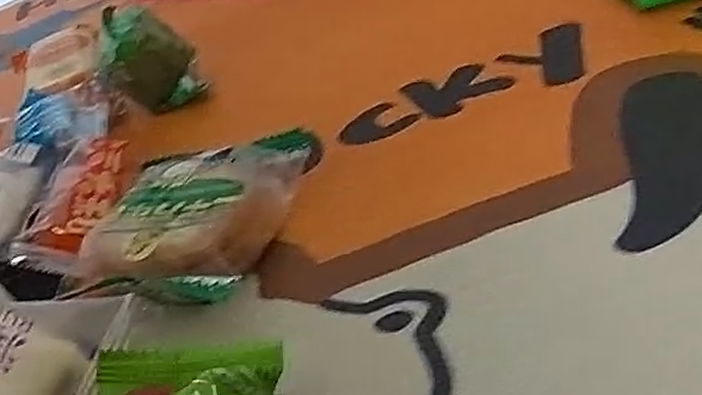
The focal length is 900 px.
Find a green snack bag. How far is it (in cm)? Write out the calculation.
Location: (146, 59)
Edge pixels: (103, 28), (192, 100)
Span in the image = sqrt((192 - 103)**2 + (100 - 28)**2) = 114 px
True span ~ 4.7 cm
Depth = focal length * true span / span in the image = 900 * 4.7 / 114 = 37.1 cm
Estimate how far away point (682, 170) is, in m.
0.23
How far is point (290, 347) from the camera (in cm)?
23.0
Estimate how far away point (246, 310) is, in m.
0.25
